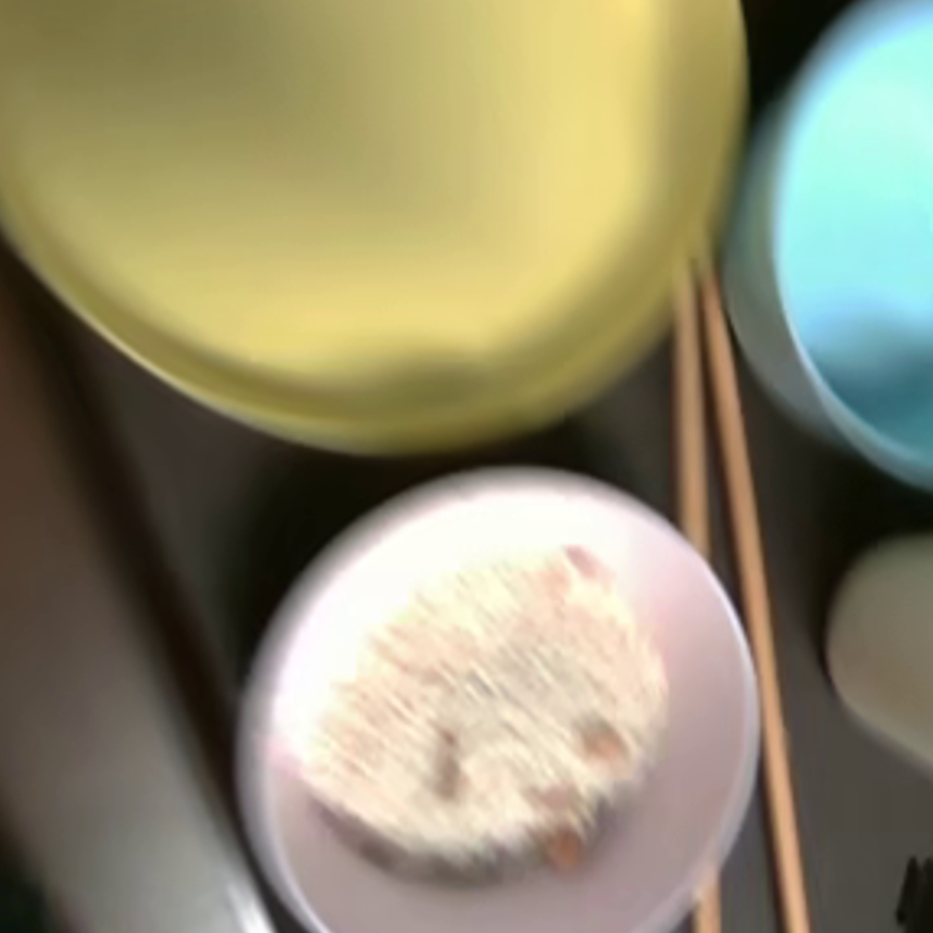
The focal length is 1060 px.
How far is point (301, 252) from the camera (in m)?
0.256
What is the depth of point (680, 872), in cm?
26.9
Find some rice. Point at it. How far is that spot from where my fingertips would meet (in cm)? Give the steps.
Where the fingertips would meet: at (457, 908), depth ≈ 9.5 cm
Rice: at (477, 745), depth ≈ 28.1 cm
Forward = object depth − fingertip depth = 28.1 − 9.5 = 18.6 cm
Right of the fingertips ≈ 0.3 cm
Down from the fingertips ≈ 2.2 cm
Total distance = √(forward² + right² + down²) = √(18.6² + 0.3² + 2.2²) = 18.7 cm
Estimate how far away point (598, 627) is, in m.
0.270
